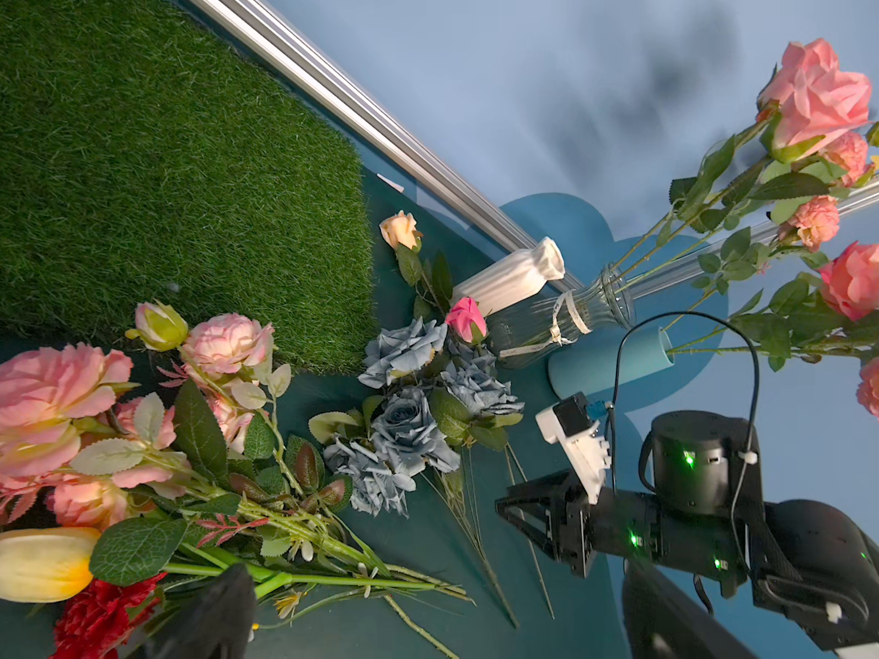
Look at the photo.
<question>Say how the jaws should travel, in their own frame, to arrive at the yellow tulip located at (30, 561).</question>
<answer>left 188 millimetres, down 68 millimetres and forward 49 millimetres</answer>
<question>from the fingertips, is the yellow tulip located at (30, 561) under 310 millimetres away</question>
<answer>yep</answer>
